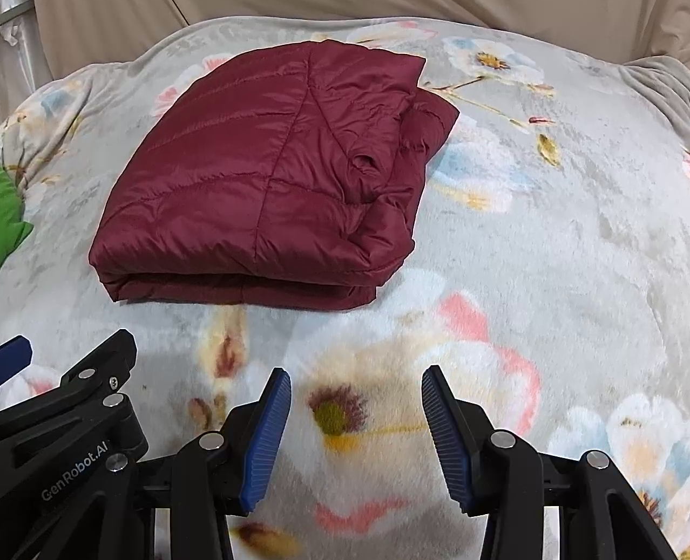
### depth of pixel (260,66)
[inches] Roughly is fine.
About 10 in.

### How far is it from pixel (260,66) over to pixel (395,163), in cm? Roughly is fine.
About 15 cm.

